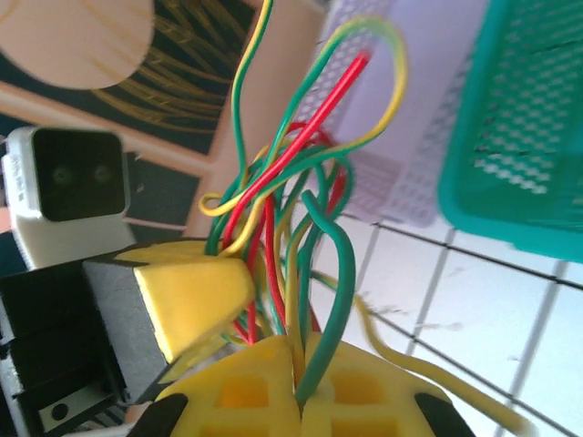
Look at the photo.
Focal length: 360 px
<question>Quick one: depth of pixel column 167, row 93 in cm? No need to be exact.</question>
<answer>It's about 66 cm away.</answer>
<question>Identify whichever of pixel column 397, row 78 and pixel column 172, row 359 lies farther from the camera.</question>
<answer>It would be pixel column 397, row 78.</answer>
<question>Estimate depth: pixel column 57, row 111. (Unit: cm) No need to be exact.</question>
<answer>Pixel column 57, row 111 sits about 58 cm away.</answer>
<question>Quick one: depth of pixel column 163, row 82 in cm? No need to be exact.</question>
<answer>Around 65 cm.</answer>
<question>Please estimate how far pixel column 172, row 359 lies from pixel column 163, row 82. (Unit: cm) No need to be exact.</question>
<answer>About 64 cm apart.</answer>
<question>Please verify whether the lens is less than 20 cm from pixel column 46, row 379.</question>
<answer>Yes.</answer>
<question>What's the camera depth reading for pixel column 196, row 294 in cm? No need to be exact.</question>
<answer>Around 12 cm.</answer>
